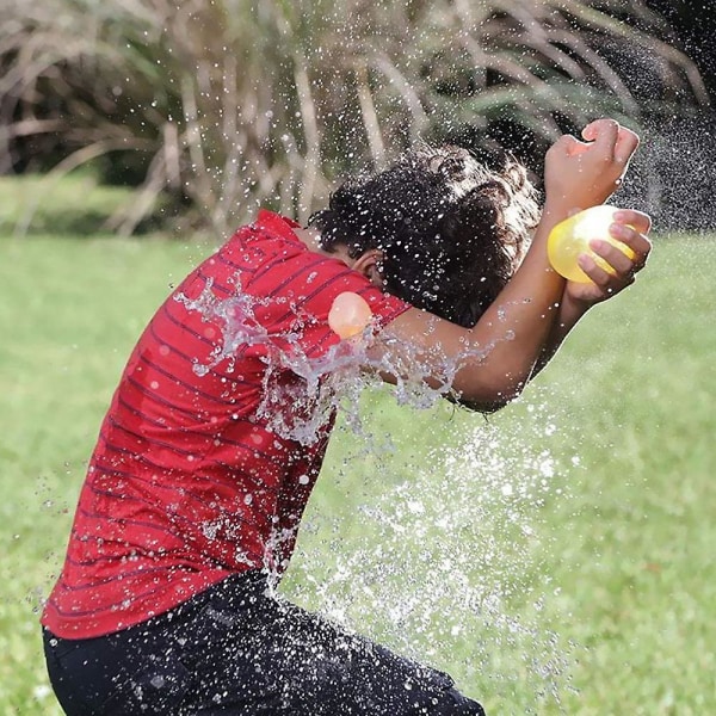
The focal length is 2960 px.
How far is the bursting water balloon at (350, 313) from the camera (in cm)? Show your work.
Edge pixels: (349, 292), (349, 339)
Actual size ≈ 7.1 cm
Size in the image = 339 − 292 = 47 px
Depth = focal length × actual size ÷ size in the image = 2960 × 7.1 ÷ 47 = 447.1 cm
